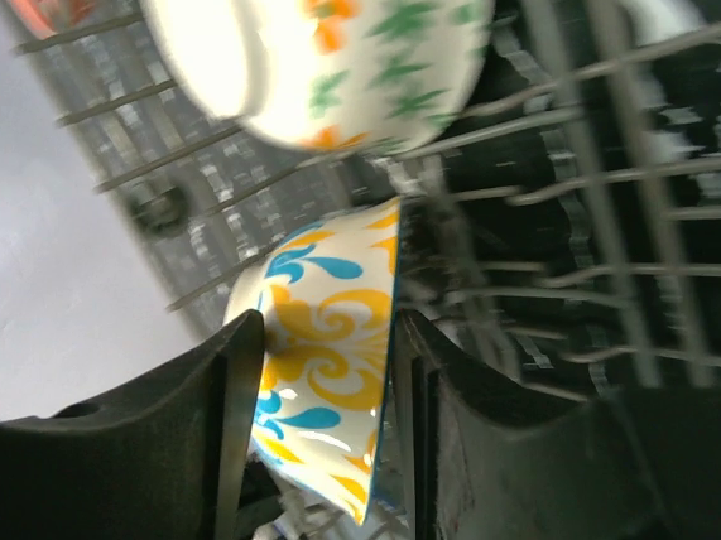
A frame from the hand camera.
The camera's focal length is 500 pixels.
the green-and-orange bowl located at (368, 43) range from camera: 0.12 m
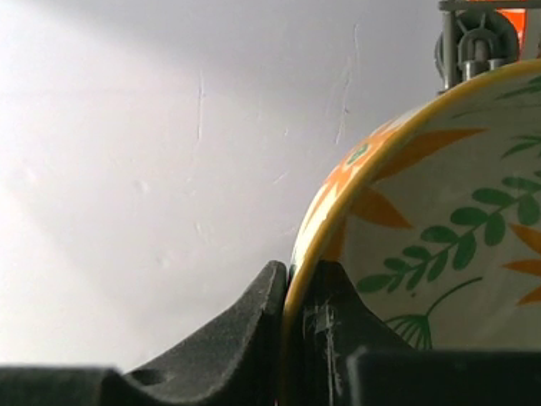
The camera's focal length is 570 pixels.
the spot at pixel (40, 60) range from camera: 0.80 m
